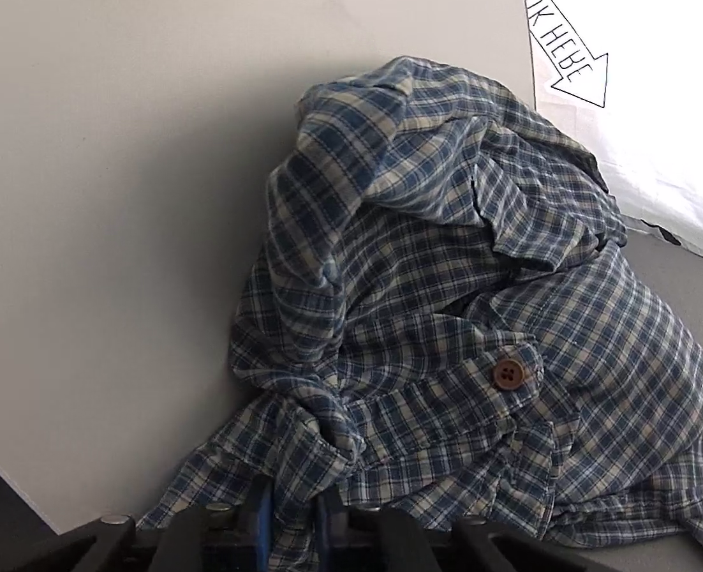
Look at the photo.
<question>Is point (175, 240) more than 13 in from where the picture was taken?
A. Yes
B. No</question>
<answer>B</answer>
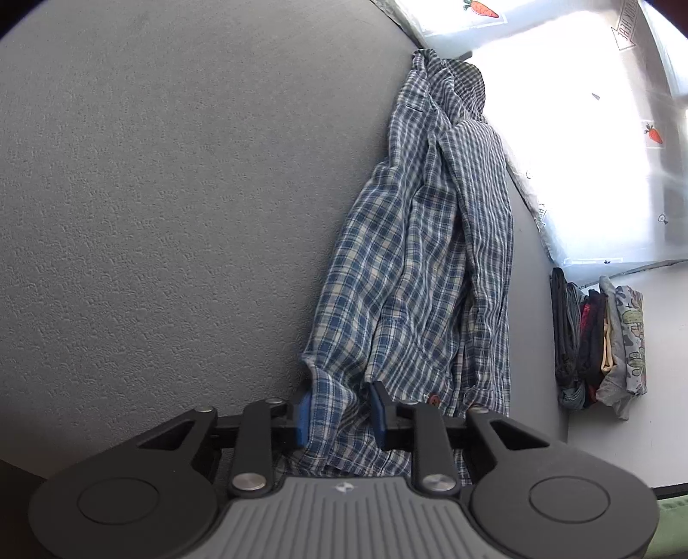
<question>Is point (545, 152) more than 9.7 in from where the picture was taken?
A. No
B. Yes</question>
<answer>B</answer>
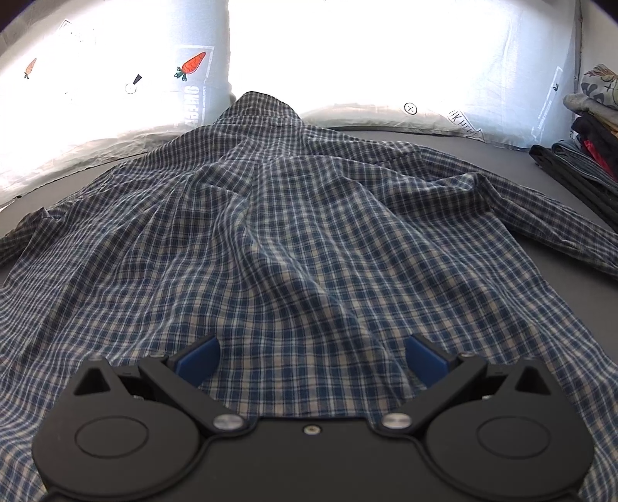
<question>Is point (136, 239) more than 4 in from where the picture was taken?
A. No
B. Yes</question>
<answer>B</answer>
